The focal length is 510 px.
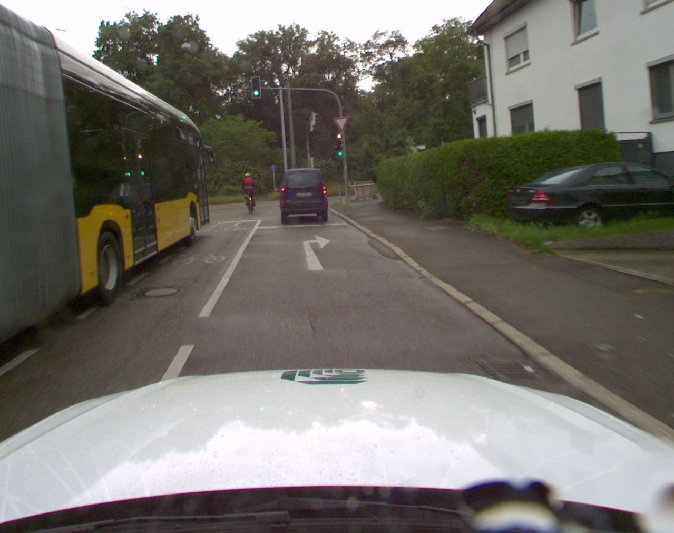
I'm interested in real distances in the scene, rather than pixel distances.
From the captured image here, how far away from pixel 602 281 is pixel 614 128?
31.9 ft

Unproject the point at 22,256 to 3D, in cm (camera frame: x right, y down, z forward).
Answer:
(-292, -10, 468)

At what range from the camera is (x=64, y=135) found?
215 inches

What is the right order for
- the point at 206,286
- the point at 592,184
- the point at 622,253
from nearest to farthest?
1. the point at 206,286
2. the point at 622,253
3. the point at 592,184

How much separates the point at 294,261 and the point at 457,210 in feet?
18.8

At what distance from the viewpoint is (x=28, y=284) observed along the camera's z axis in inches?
188

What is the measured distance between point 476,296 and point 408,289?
1.05 metres

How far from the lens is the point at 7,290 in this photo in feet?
14.6

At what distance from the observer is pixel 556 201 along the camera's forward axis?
10.0 m

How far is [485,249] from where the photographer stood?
9631 mm

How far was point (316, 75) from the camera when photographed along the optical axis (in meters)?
46.3

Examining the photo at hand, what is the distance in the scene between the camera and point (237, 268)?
878 cm

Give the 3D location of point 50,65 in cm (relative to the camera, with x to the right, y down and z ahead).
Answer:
(-307, -210, 507)

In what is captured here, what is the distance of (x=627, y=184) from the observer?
10.3m

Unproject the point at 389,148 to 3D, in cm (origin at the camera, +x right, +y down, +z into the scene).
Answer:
(515, -1140, 4917)

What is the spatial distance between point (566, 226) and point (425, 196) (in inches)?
227

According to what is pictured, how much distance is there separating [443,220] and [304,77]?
36.9 meters

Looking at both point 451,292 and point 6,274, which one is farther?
point 451,292

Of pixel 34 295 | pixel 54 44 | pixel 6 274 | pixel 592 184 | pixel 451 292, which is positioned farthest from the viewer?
pixel 592 184

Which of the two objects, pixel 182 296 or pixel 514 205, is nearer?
pixel 182 296

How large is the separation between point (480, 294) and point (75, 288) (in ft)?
15.5

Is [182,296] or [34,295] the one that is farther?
[182,296]

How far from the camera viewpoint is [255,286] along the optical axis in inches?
300
